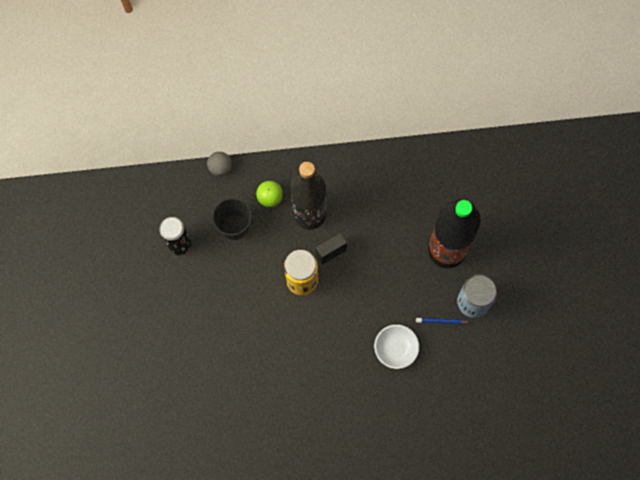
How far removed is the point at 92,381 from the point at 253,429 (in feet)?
1.225

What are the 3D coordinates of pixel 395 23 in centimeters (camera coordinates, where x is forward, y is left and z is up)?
(344.2, -25.3, 72.6)

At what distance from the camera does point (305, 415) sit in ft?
7.367

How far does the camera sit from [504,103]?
335.6 centimetres

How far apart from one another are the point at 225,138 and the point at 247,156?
934mm

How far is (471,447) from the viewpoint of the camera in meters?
2.222

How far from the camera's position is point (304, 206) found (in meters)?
2.203

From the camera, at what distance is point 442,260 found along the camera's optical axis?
2283mm

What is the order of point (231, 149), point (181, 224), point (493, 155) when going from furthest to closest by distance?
point (231, 149) → point (493, 155) → point (181, 224)

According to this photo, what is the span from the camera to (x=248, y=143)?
3.326 m

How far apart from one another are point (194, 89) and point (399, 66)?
68.1cm

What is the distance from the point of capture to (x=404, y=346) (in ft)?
7.487

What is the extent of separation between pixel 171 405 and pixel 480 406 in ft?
2.222

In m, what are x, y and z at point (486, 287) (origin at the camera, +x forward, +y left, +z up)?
(2.209, -0.358, -0.102)

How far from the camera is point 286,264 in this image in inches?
86.44

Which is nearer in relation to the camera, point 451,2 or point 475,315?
point 475,315

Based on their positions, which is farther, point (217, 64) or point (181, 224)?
point (217, 64)
